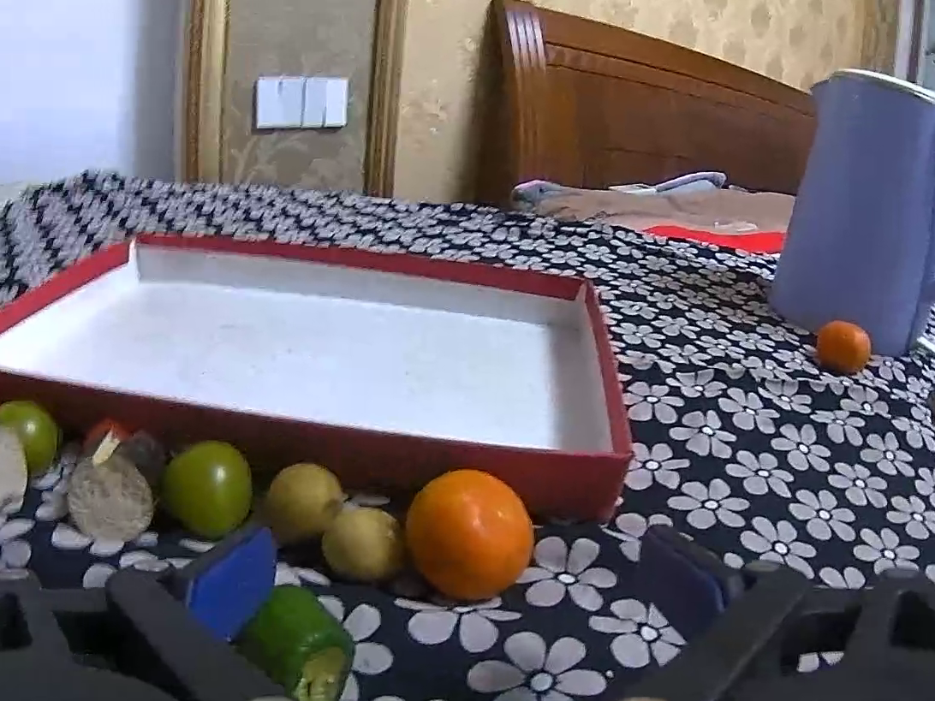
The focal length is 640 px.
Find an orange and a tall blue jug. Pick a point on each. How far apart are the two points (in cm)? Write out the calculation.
Orange: at (470, 535), depth ≈ 19.3 cm
Tall blue jug: at (865, 234), depth ≈ 43.6 cm
Offset across the image ≈ 37.0 cm
Depth offset = 43.6 - 19.3 = 24.3 cm
Total distance = √(offset across the image² + depth offset²) = √(37.0² + 24.3²) = 44.3 cm
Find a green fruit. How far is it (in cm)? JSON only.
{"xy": [209, 489], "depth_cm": 21.1}
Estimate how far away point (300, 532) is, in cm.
21.3
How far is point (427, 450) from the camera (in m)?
0.229
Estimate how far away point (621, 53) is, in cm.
138.0
